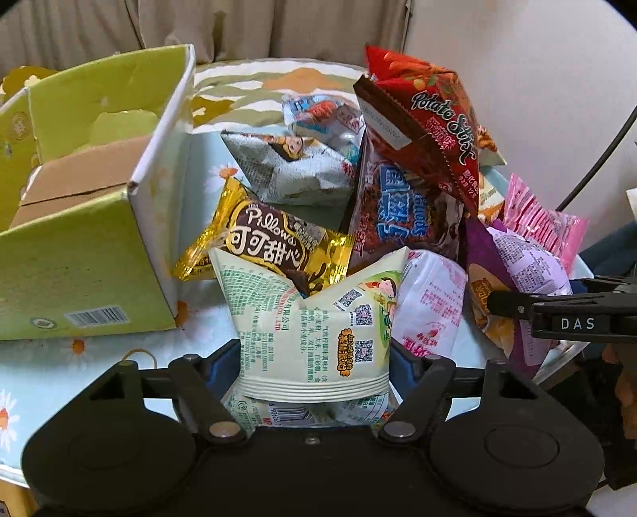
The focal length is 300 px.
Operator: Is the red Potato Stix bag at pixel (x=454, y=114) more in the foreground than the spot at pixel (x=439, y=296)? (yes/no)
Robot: yes
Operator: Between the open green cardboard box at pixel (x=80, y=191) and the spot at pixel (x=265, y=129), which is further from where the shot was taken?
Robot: the spot at pixel (x=265, y=129)
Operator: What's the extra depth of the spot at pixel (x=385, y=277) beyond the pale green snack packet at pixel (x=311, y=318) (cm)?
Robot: about 2.0 centimeters
